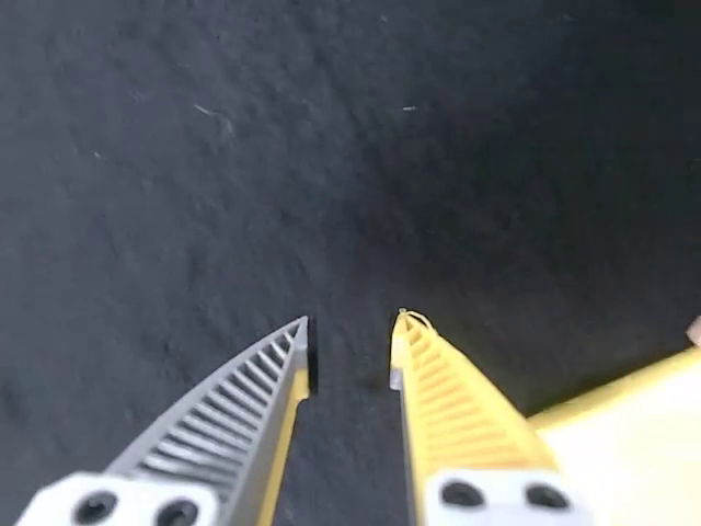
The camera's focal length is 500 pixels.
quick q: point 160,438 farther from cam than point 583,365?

no

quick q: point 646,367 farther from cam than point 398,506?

no

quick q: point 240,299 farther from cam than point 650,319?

yes

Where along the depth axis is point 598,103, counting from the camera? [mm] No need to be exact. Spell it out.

one hundred nine millimetres

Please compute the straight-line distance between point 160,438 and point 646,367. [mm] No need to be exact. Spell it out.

one hundred six millimetres

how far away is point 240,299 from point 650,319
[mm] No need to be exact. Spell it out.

one hundred six millimetres

